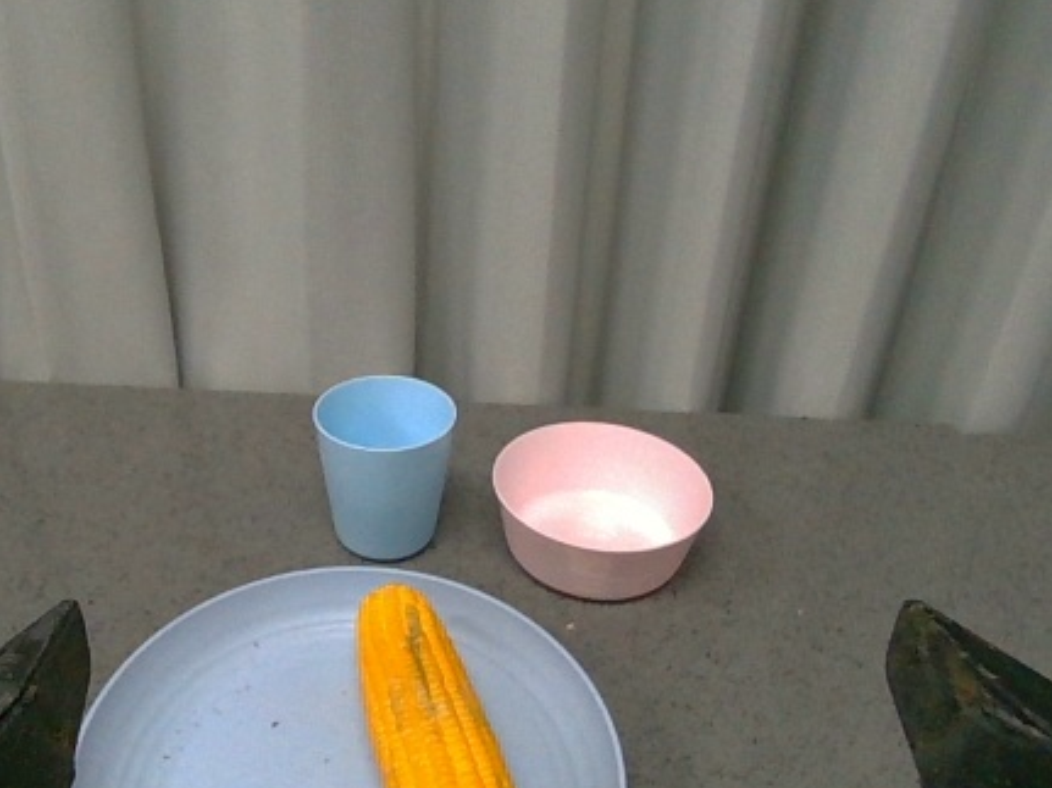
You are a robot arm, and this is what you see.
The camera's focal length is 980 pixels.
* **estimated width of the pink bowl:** 0.12 m.
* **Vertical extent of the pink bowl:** 0.04 m.
